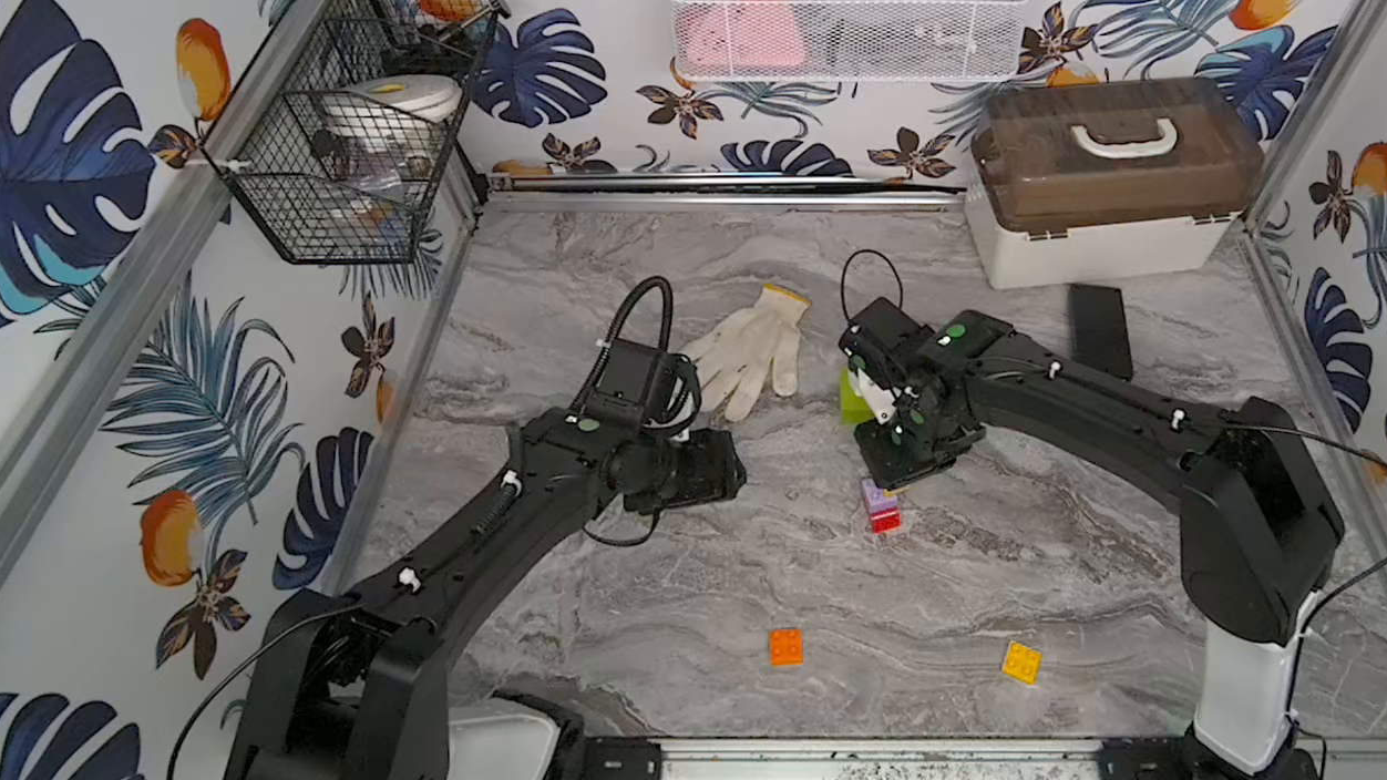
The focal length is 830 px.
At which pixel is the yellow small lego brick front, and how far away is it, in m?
(1021, 662), 0.829 m
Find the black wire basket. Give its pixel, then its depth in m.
(341, 132), 0.825 m
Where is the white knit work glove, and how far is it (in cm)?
(730, 363), 105.3 cm
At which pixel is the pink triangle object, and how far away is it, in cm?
(752, 28), 88.5 cm
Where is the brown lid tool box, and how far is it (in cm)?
(1113, 176), 99.7 cm
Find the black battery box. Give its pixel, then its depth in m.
(1101, 352), 1.051 m
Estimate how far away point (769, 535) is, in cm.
91.9
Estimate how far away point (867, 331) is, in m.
0.73
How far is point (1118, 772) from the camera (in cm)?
76.3
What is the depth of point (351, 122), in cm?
81.7
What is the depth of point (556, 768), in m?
0.66
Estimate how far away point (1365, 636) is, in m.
0.85
